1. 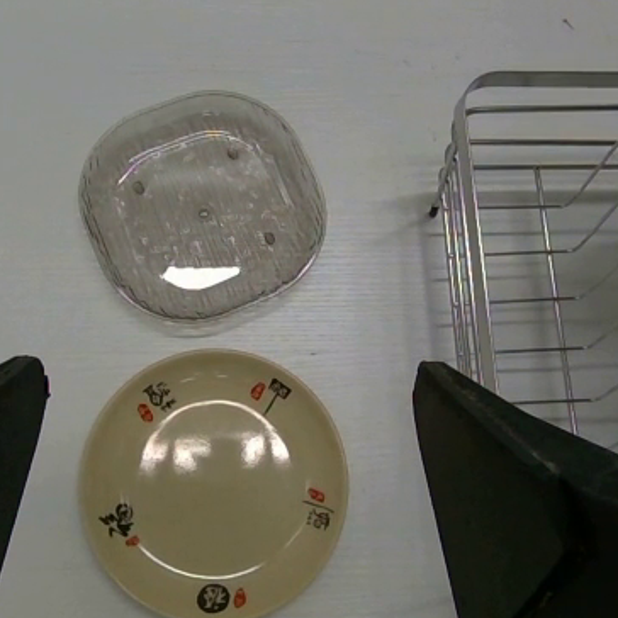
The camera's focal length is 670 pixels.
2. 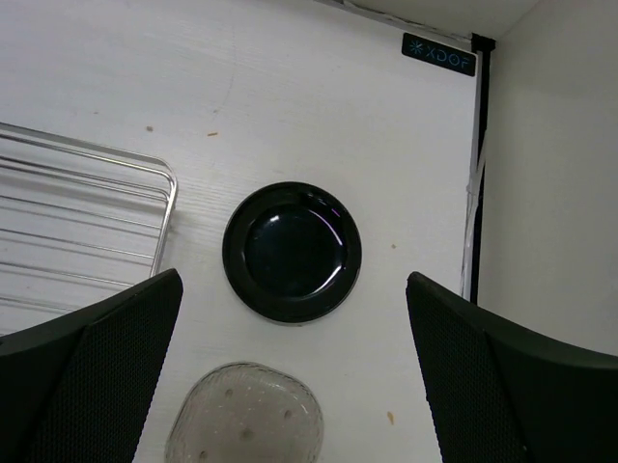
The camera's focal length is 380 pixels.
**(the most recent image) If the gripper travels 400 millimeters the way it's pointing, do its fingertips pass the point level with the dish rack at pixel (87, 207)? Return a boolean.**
True

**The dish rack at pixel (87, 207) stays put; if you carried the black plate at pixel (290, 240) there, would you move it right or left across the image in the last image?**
Left.

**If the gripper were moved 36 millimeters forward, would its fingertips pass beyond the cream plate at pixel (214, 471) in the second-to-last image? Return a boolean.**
False

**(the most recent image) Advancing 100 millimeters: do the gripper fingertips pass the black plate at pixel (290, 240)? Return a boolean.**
False

